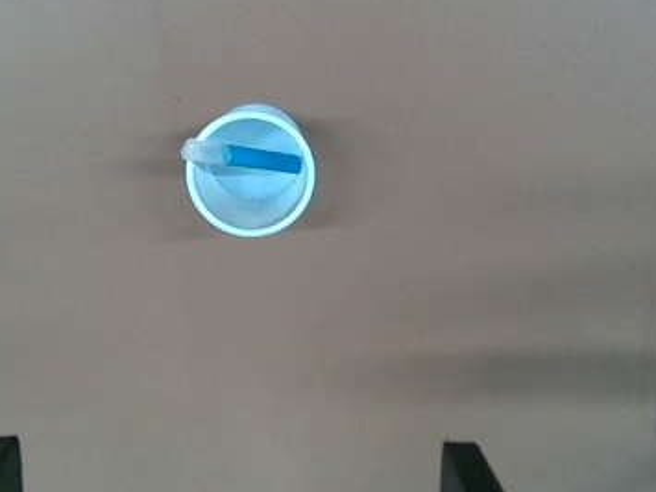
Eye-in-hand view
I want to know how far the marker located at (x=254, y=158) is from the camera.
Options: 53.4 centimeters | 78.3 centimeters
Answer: 53.4 centimeters
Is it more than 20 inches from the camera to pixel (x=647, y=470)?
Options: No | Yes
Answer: Yes
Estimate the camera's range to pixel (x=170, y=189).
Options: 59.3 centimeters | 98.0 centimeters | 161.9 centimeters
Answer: 59.3 centimeters
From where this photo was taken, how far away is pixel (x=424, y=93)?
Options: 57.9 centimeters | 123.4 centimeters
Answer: 57.9 centimeters
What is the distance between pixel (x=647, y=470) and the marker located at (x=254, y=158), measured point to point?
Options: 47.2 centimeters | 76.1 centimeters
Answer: 47.2 centimeters
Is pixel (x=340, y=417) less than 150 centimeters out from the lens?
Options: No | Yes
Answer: Yes
